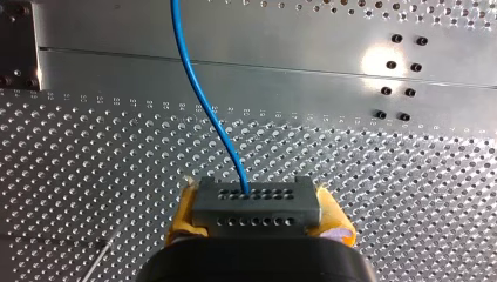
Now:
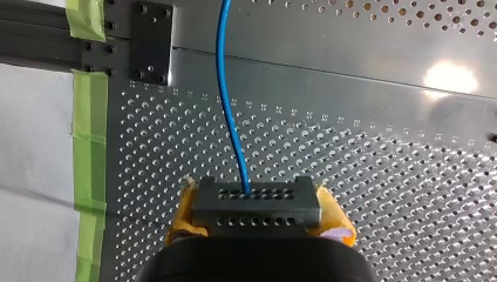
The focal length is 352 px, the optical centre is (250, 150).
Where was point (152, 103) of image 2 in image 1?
[27, 111]
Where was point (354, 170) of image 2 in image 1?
[252, 160]
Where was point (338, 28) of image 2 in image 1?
[213, 16]
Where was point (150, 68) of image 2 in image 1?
[17, 73]
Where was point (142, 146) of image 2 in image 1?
[23, 159]
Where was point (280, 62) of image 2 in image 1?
[160, 56]
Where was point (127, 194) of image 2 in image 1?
[16, 213]
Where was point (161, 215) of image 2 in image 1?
[57, 231]
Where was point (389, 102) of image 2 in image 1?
[275, 89]
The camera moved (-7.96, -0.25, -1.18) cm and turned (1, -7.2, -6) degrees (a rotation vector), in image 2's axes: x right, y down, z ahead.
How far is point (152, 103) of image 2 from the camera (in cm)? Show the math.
Same point in image 1: (27, 111)
Lens distortion: small
Corrected for the turn = (27, 111) rotated by (-1, 7.2, 6) degrees = (90, 100)
Disparity in x = 90 - 152 = -62 px
Pixels from centre = 90 - 250 = -160 px
Depth = (focal length * move right - pixels from centre * move ahead) / disparity = (352 * (-7.96) - (-160) * (-1.18)) / (-62) = (-2801.92 - 188.8) / (-62) = -2990.72 / (-62) = 48.2 cm
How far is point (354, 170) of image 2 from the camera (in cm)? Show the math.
Same point in image 1: (252, 160)
Lens distortion: small
Corrected for the turn = (252, 160) rotated by (-1, 7.2, 6) degrees = (295, 169)
Disparity in x = 295 - 354 = -59 px
Pixels from centre = 295 - 250 = 45 px
Depth = (focal length * move right - pixels from centre * move ahead) / disparity = (352 * (-7.96) - 45 * (-1.18)) / (-59) = (-2801.92 - (-53.1)) / (-59) = -2748.82 / (-59) = 46.6 cm
